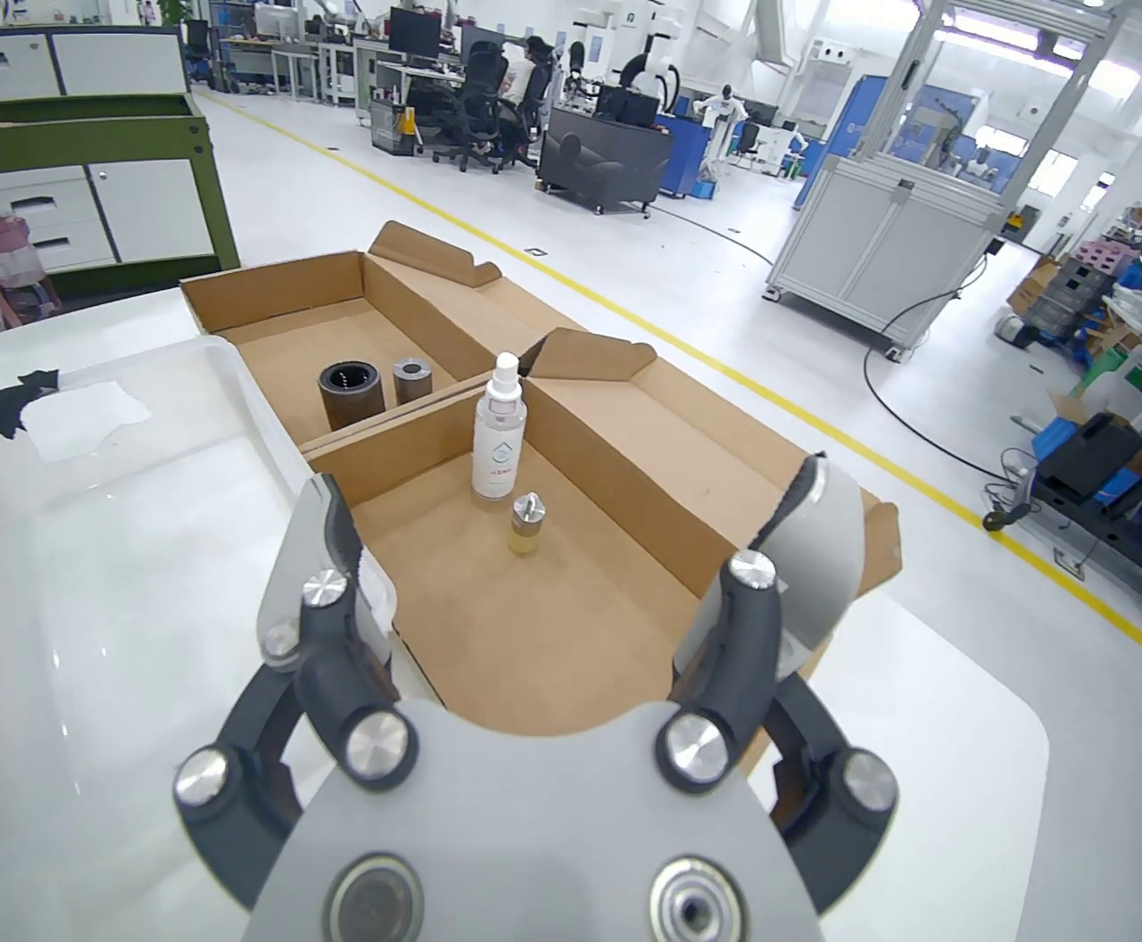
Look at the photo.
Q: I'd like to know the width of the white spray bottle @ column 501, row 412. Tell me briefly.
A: roughly 3.8 centimeters
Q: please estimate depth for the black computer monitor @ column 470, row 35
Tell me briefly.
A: Around 346.1 centimeters.
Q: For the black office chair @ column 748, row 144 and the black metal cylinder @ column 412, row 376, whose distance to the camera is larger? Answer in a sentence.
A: The black office chair sits farther back.
